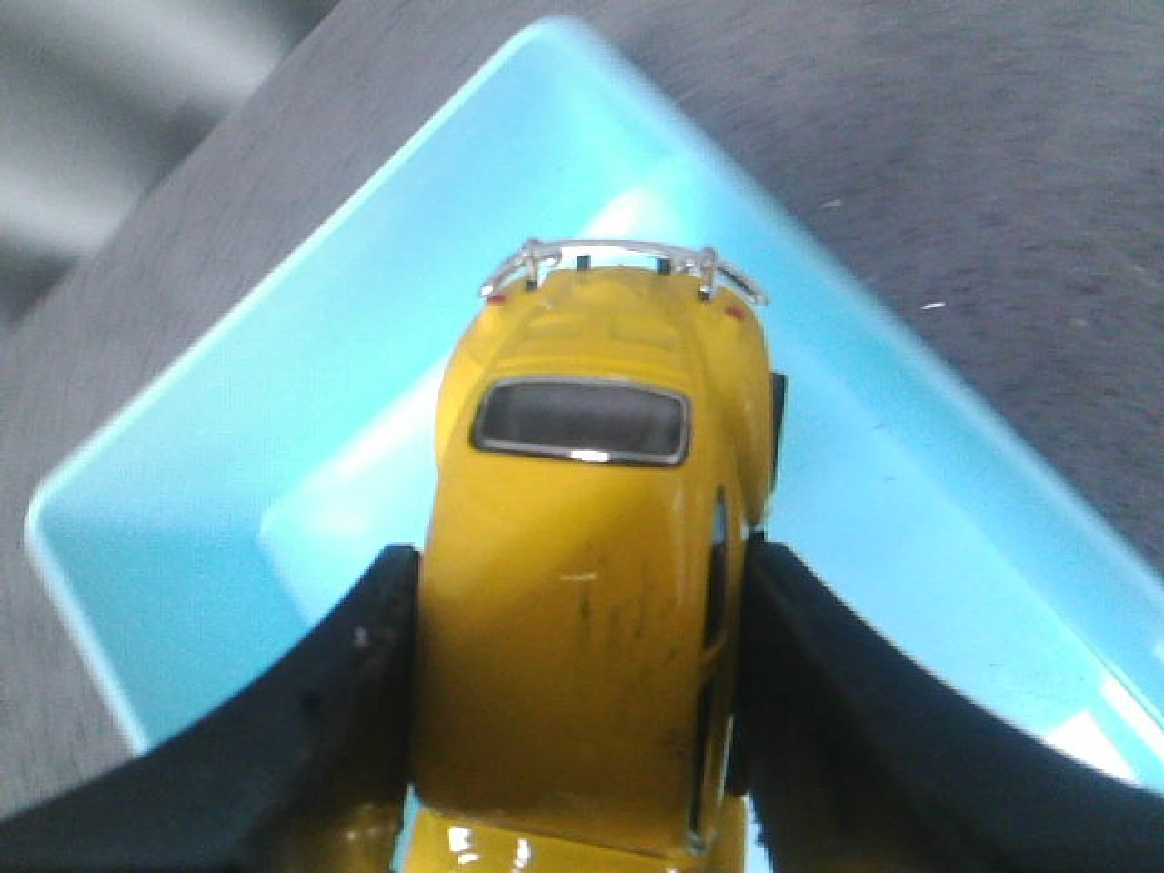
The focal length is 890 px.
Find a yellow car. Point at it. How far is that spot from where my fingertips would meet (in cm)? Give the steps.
Where the fingertips would meet: at (580, 655), depth: about 11.6 cm
Yellow car: at (608, 413), depth: about 10.7 cm
Forward = object depth - fingertip depth = 10.7 - 11.6 = -0.9 cm
Right of the fingertips: about 0.3 cm
Down from the fingertips: about -3.1 cm
Total distance = sqrt(forward^2 + right^2 + down^2) = sqrt((-0.9)^2 + 0.3^2 + (-3.1)^2) = 3.2 cm
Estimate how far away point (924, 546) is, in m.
0.296
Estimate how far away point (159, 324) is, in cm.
39.6
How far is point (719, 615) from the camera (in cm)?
10.3
